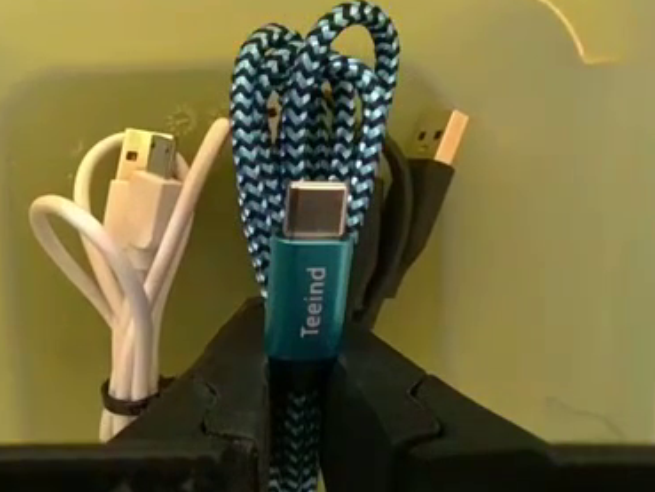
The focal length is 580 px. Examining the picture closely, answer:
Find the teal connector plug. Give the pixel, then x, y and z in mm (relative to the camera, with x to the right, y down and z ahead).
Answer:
(307, 283), at (-3, 5, 82)

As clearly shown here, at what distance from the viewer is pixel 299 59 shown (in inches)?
3.40

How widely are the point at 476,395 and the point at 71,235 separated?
0.402 feet

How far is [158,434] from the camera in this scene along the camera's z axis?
57 millimetres

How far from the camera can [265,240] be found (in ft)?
0.288

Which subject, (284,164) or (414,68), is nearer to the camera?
(284,164)

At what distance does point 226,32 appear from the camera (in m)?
0.141

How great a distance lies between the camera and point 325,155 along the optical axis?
8.8 cm

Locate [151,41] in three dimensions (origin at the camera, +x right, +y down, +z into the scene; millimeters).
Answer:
(-44, -51, 137)

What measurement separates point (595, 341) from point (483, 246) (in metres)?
0.049

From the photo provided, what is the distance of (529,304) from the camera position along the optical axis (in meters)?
0.178

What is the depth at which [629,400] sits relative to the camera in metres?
0.193

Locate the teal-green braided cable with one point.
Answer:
(306, 95)

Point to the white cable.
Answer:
(116,254)

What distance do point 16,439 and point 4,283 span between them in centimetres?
4.4

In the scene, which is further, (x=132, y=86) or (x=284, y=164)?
(x=132, y=86)

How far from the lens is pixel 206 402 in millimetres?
65

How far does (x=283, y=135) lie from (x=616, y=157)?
0.411 feet

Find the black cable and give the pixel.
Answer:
(407, 210)

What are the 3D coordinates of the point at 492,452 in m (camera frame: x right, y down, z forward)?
(0.012, 0.015, 0.045)
